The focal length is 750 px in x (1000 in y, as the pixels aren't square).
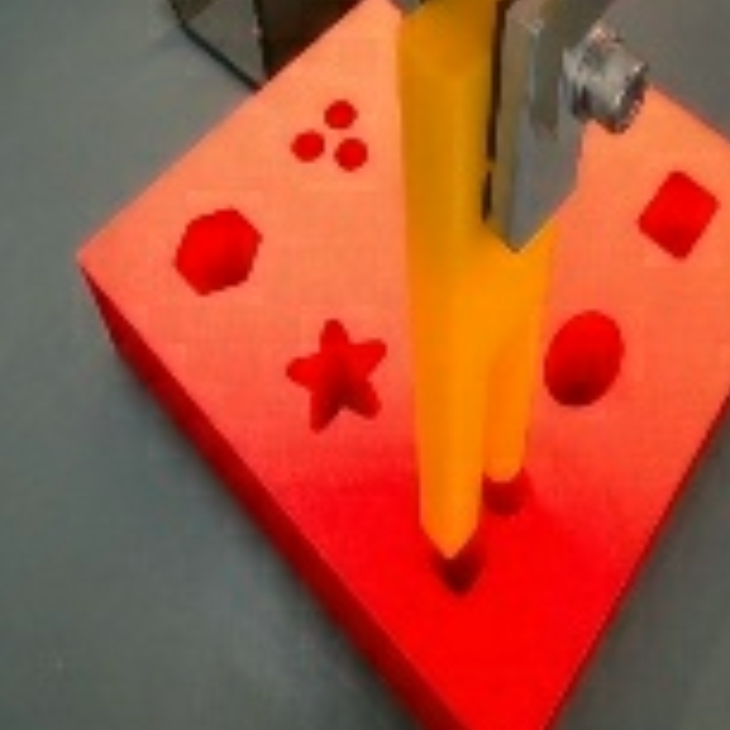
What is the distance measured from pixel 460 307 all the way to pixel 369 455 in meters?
0.123

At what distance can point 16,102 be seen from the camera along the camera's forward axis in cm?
43.6

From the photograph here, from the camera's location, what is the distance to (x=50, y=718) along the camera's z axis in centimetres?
29.2

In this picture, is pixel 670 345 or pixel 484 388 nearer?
pixel 484 388

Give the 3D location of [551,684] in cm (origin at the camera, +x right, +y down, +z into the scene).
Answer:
(5.9, 7.6, 23.5)

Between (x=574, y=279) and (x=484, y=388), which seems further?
(x=574, y=279)

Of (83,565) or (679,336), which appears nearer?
(679,336)

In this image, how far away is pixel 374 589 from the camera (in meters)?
0.252

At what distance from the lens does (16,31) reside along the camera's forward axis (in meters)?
0.464

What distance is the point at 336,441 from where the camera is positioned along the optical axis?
0.905 ft

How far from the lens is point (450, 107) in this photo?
0.390 feet

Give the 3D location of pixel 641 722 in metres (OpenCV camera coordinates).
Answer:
(0.103, 0.100, 0.274)

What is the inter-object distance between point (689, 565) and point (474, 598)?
0.108 metres

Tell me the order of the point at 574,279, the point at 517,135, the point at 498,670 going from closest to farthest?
the point at 517,135 < the point at 498,670 < the point at 574,279

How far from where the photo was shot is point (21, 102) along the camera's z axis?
43.6 centimetres

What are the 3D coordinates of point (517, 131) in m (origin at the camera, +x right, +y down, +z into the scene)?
(0.025, -0.029, 0.119)

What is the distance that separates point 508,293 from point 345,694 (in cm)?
16.4

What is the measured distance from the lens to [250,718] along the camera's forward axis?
11.28 inches

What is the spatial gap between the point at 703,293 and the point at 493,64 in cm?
20.8

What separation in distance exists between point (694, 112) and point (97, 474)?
0.341 meters

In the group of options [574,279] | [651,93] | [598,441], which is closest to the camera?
[598,441]

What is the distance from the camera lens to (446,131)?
12.3 cm

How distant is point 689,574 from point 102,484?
9.70 inches
